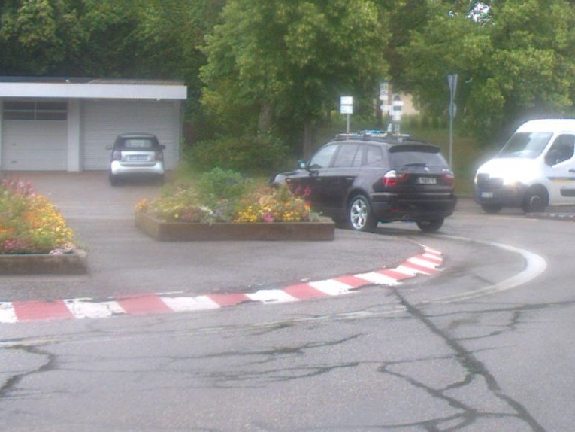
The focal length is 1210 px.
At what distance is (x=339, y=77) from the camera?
39.8 m

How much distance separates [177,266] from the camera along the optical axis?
45.8 feet

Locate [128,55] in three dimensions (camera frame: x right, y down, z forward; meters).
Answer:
(-7.74, -7.54, 60.88)

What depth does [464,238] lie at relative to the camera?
20.5 m

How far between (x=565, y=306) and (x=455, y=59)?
28243 millimetres

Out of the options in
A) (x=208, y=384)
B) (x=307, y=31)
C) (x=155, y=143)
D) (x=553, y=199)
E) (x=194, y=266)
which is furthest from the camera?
(x=155, y=143)

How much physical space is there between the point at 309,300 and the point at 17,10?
48.9m

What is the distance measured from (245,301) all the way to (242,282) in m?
0.57

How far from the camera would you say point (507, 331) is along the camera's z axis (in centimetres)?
1027

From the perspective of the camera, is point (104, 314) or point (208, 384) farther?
point (104, 314)

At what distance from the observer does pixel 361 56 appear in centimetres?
3689

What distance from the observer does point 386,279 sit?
13.8 metres

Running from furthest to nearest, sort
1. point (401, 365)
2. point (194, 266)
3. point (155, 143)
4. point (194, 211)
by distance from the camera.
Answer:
1. point (155, 143)
2. point (194, 211)
3. point (194, 266)
4. point (401, 365)

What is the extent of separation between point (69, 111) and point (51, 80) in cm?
627

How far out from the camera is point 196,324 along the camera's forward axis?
10.7 meters

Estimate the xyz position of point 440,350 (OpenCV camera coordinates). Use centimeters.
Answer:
(116, 98, 932)

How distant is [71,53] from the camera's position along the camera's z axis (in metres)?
60.8

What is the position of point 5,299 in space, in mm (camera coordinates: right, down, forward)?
(-2542, 706, 11611)

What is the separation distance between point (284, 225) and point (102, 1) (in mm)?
45063

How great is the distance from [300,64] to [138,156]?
5745mm

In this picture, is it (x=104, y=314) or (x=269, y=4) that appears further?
(x=269, y=4)

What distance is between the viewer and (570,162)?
30.5m

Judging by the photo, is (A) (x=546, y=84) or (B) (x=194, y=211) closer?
(B) (x=194, y=211)
